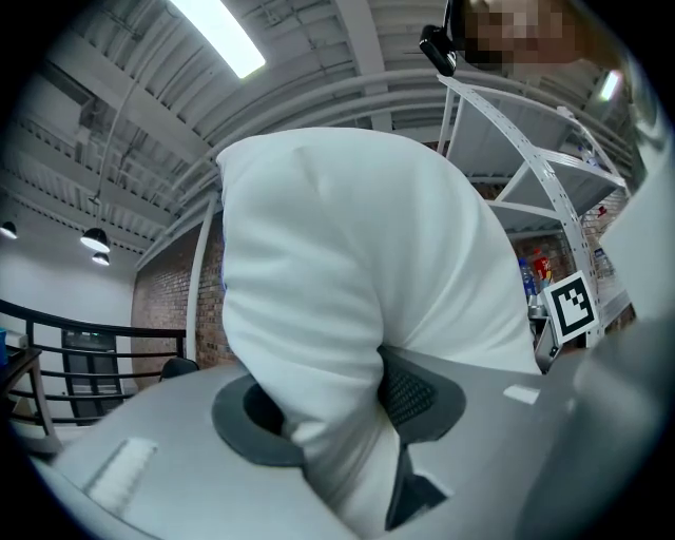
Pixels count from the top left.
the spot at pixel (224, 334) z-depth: 116 cm.
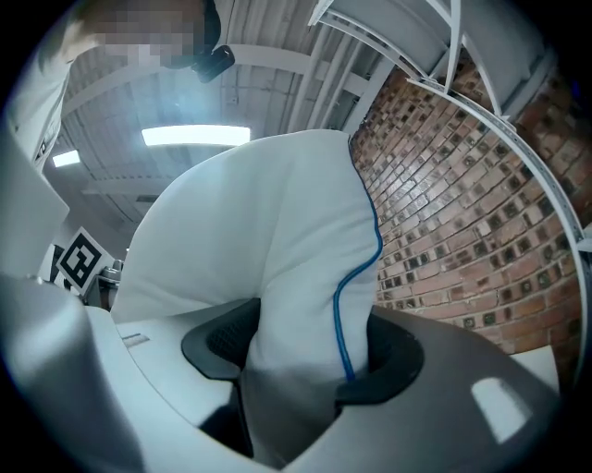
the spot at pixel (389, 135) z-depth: 70 cm.
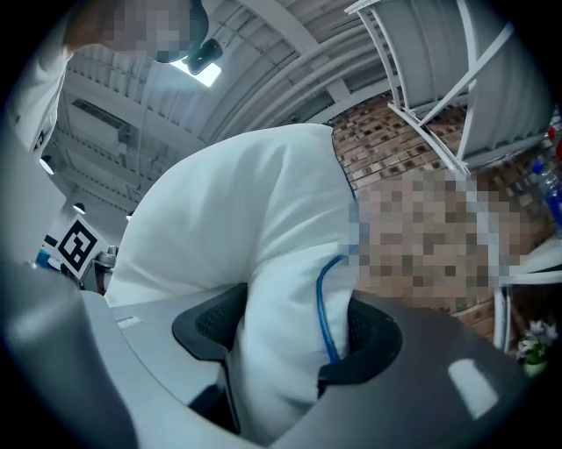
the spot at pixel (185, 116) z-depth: 136 cm.
